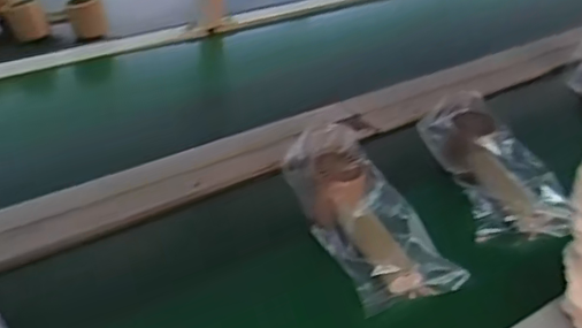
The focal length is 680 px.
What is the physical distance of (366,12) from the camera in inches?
42.15

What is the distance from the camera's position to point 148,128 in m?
1.221

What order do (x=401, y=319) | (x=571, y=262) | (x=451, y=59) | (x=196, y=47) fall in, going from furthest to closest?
(x=196, y=47) > (x=451, y=59) > (x=401, y=319) > (x=571, y=262)

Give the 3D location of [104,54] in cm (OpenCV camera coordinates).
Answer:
(-28.9, -16.9, 105.4)

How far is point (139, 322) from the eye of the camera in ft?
2.624

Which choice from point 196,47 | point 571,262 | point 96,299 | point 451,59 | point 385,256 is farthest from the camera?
point 196,47

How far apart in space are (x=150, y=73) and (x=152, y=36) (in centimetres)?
9.7

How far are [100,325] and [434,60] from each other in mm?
606

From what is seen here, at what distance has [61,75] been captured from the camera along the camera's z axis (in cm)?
109.4

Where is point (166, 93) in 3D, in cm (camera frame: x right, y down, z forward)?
(-21.9, -12.3, 119.3)

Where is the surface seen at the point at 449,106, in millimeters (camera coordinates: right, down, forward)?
(177, -64, 760)

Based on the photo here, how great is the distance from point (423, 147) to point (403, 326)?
8.70 inches

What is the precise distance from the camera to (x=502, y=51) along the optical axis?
3.165 ft

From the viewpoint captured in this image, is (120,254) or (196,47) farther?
(196,47)

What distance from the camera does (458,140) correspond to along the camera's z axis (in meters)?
0.742

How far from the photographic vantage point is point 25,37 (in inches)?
40.67

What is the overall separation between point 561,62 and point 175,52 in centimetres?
61.2

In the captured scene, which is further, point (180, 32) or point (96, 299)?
point (180, 32)

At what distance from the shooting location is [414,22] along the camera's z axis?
103.1cm

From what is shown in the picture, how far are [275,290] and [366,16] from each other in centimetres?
50.6

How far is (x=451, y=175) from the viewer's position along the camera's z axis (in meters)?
0.768

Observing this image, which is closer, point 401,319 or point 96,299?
point 401,319

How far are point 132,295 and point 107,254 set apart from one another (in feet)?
0.188
